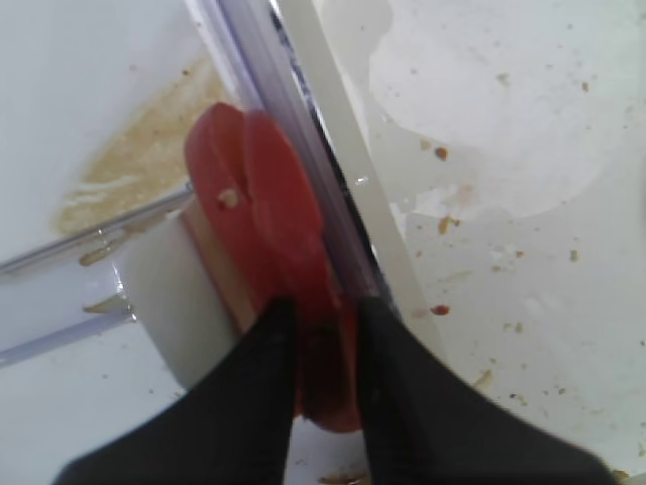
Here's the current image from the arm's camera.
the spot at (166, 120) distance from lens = 0.150 m
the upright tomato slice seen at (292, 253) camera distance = 0.112 m
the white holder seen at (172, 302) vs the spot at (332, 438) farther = the spot at (332, 438)
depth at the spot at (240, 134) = 0.116 m
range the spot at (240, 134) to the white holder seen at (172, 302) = 0.041 m
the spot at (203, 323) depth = 0.114 m
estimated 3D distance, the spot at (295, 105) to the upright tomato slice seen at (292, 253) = 0.054 m
